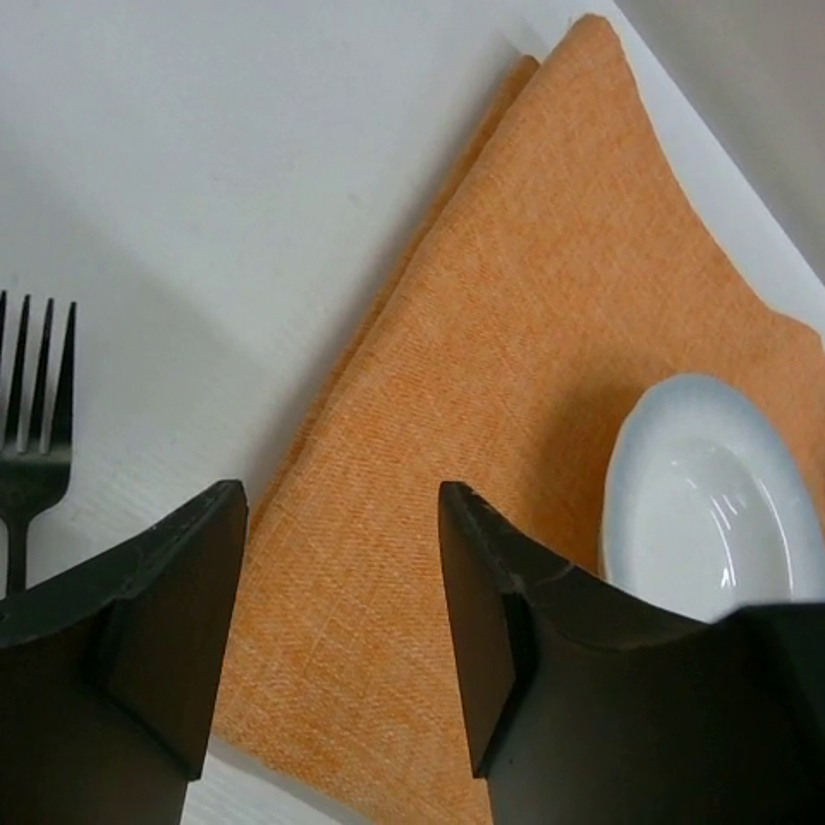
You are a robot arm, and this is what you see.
**Which side of the fingers is the fork on, and how far over in centimetres? Roughly is fine. Use signs: + is right.**
-9

**Along the approach axis, how far is the cloth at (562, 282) ahead of the jaws in centimetres? Roughly is fine.**
17

**My fingers vs the cloth: how far apart, left to right in centimetres? Roughly is fine. Positive means right.**
10

